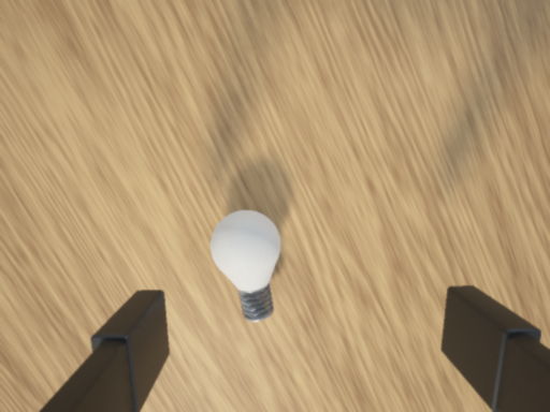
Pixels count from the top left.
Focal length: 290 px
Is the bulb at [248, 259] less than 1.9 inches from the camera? no
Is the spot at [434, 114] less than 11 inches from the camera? yes
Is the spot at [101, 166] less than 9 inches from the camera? yes
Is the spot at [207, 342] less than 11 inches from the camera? yes
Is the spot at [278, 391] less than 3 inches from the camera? no
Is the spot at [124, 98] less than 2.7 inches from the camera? no
